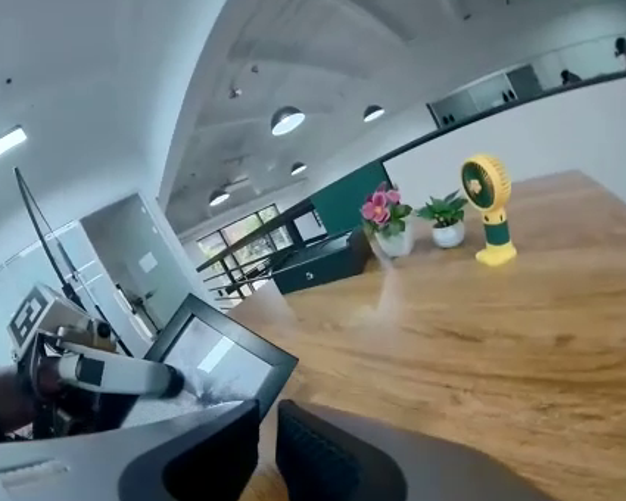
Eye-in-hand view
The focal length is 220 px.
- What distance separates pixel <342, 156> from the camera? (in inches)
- 235.9in
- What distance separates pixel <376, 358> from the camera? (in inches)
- 9.3in
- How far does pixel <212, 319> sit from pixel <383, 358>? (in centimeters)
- 19.0cm
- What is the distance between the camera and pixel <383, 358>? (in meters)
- 0.231m
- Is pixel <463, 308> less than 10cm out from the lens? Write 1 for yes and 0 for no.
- 0
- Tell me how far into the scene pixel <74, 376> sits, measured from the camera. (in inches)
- 3.4in
